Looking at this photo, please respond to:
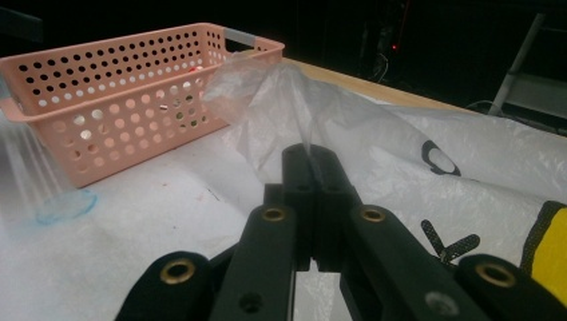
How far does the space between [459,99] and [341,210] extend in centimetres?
177.7

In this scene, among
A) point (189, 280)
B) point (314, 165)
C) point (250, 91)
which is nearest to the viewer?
point (189, 280)

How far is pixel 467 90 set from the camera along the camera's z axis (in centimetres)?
150.1

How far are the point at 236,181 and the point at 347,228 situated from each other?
222 millimetres

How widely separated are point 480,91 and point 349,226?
1.724m

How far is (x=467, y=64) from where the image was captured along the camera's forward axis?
1.466 metres

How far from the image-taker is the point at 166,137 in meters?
0.317

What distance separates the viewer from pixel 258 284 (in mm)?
51

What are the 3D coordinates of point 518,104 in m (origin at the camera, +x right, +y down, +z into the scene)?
(1.088, -0.256, 1.334)

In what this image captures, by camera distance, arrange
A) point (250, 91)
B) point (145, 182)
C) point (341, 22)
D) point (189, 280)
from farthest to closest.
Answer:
1. point (341, 22)
2. point (145, 182)
3. point (250, 91)
4. point (189, 280)

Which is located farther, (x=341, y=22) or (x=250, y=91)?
(x=341, y=22)

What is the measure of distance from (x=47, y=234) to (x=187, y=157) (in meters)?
0.138

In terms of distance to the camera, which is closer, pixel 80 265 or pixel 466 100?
pixel 80 265

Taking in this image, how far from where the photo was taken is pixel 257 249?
0.061 meters

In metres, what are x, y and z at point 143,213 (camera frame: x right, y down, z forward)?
(-0.122, 0.046, 0.253)

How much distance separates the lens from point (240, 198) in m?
0.265

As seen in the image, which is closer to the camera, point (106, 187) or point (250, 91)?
point (250, 91)

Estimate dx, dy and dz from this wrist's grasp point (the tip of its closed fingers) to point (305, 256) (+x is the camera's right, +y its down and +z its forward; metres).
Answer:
(-0.003, 0.020, -0.032)

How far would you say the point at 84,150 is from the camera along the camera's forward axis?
0.870ft

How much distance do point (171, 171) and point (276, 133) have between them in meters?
0.183

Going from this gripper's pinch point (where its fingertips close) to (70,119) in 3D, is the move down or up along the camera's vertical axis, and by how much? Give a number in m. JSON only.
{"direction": "up", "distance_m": 0.041}

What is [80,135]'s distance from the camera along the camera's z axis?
25.6 cm

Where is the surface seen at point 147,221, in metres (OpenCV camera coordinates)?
(-0.115, 0.052, 0.245)

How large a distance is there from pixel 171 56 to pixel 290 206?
477mm

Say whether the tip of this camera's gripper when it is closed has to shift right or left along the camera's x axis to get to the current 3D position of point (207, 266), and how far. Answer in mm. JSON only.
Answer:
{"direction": "left", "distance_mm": 24}

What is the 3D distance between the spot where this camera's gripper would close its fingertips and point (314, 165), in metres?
0.017

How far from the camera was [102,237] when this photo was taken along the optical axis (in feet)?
0.763
